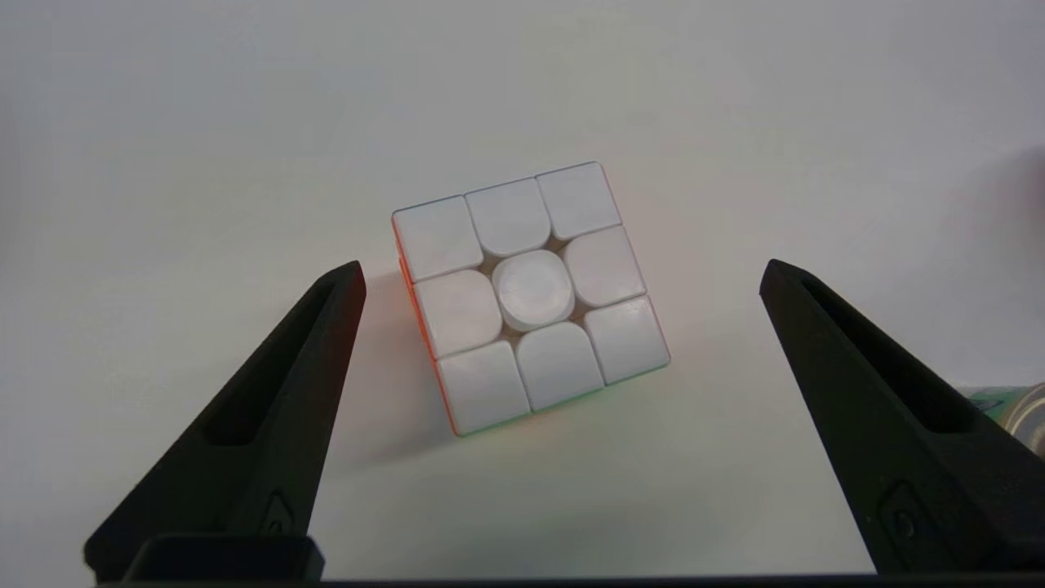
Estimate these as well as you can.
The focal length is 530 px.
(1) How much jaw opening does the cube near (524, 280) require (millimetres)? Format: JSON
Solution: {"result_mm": 55}
